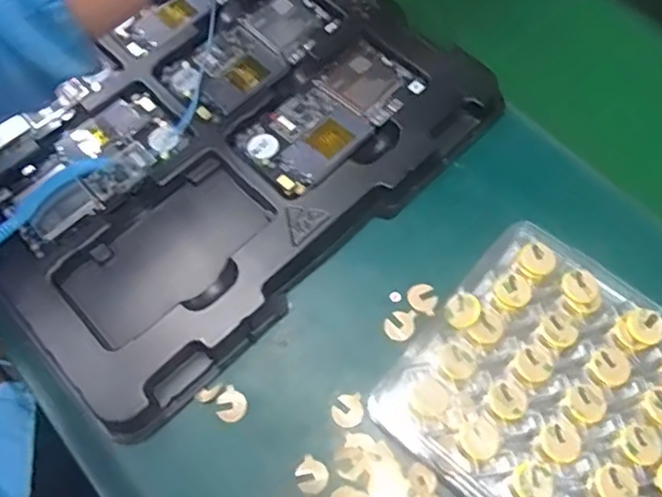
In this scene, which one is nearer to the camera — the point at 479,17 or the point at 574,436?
the point at 574,436

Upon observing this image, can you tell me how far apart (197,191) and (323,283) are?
10.8 cm

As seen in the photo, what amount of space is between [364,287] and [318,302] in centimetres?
3.1

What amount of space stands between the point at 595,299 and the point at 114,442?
0.289 metres

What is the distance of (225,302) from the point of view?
0.372m

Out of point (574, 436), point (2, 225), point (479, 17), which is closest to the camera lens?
point (574, 436)

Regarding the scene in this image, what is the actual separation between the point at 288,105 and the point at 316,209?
87mm

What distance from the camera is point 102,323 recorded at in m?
0.379

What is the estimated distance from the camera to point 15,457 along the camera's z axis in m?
0.498

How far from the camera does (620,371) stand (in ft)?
1.084

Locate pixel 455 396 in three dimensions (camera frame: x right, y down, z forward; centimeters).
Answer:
(6.6, 7.8, 32.7)

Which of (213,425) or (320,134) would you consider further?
(320,134)

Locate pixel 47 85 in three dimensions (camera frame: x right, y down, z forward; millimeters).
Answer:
(-156, -90, 342)

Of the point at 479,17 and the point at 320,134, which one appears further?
the point at 479,17

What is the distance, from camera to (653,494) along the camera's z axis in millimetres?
305

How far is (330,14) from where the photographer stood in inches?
18.39

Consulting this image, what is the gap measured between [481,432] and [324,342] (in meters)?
0.109

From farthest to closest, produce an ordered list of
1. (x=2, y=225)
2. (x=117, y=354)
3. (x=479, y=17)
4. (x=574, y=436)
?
(x=479, y=17) > (x=2, y=225) > (x=117, y=354) > (x=574, y=436)

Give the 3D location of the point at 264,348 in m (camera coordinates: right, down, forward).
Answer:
(-0.041, 0.061, 0.379)

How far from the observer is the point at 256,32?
18.42 inches

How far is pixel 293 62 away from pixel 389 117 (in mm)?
86

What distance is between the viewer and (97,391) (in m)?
0.356

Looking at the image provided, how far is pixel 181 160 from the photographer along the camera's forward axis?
1.400 ft
